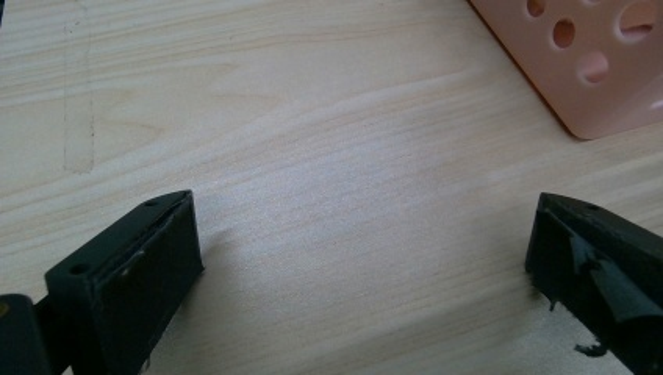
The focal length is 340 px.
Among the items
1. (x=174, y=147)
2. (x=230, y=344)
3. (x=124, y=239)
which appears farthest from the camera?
(x=174, y=147)

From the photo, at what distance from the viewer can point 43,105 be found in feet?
0.394

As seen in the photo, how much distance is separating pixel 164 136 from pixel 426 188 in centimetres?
8.8

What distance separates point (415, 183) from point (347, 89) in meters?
0.043

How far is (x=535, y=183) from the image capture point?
10.7 cm

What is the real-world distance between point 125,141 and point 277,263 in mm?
68

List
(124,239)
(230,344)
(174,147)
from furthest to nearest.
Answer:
1. (174,147)
2. (230,344)
3. (124,239)

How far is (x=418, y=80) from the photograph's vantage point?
12.5 centimetres

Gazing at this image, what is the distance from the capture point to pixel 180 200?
0.262 ft

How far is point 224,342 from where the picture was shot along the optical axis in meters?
0.087

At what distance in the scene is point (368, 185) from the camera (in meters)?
0.106

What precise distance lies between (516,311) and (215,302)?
8.1 centimetres

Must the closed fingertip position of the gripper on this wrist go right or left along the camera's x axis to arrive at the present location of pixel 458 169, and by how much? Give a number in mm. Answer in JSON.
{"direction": "right", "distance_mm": 31}

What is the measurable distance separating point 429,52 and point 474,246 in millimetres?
77

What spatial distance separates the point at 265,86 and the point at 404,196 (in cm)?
6.4

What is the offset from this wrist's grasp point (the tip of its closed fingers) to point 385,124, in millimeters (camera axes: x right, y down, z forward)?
(9, -29, 3)

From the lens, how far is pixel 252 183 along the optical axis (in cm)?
10.6

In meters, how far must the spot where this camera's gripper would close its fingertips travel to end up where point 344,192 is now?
0.012

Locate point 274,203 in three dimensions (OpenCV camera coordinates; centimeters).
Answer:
(-1.7, 0.5, 10.4)

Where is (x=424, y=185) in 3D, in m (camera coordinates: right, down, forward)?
(0.029, -0.001, 0.106)

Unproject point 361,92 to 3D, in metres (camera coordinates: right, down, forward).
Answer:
(0.011, -0.034, 0.122)

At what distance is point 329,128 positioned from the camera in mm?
115

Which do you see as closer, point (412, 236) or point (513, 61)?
point (412, 236)

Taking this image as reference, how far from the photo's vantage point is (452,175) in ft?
0.354

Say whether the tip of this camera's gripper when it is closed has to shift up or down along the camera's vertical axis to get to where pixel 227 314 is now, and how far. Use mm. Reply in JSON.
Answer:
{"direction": "down", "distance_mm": 26}

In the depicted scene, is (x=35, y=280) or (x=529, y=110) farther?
(x=529, y=110)

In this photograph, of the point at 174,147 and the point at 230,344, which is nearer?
the point at 230,344
